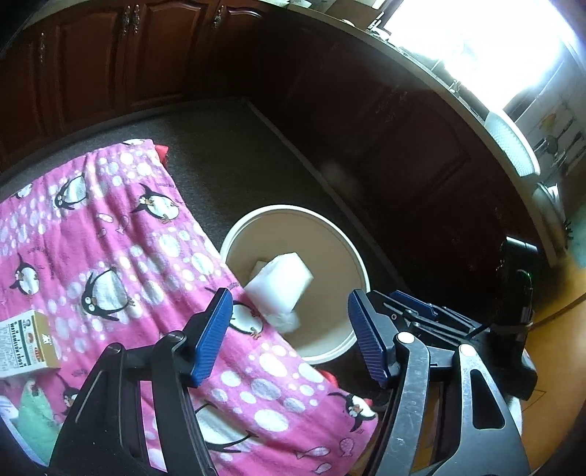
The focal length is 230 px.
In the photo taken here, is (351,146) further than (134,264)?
Yes

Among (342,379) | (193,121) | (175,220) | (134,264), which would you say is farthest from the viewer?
(193,121)

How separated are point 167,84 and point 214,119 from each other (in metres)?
0.378

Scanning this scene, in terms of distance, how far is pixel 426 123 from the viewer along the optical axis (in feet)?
2.210

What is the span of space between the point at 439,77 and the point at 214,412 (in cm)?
168.0

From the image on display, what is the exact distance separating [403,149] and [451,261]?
54.0cm

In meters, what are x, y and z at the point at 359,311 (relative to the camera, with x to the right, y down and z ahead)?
(0.033, 0.034, 0.100)

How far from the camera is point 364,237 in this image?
1138 millimetres

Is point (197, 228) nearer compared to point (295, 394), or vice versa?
point (295, 394)

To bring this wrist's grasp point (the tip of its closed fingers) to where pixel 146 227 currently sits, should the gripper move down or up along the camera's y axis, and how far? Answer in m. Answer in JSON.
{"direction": "up", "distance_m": 0.047}

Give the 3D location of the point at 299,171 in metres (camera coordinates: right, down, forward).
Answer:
(0.055, -0.373, 1.200)

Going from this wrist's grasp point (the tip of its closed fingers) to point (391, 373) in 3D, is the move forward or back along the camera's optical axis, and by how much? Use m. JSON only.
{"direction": "back", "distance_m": 0.067}

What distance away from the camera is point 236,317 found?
0.629 ft

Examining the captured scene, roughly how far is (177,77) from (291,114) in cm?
67.9

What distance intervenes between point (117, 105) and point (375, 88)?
122.5 centimetres

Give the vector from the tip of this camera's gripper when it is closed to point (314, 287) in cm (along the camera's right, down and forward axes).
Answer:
(5.9, 7.9, 40.1)

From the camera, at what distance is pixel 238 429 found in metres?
0.128

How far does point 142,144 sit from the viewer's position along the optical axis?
246mm

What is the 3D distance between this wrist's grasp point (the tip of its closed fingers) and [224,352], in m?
0.085

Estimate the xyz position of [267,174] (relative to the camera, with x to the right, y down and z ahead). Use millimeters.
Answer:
(-110, -329, 1101)

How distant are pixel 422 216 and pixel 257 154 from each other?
0.879 metres

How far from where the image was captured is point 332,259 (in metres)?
0.466

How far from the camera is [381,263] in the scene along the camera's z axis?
1.107 m

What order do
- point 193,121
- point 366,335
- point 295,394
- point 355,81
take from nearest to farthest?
point 366,335 → point 295,394 → point 355,81 → point 193,121

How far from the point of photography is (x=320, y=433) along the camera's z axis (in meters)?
0.129

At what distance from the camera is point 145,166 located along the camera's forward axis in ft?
0.745
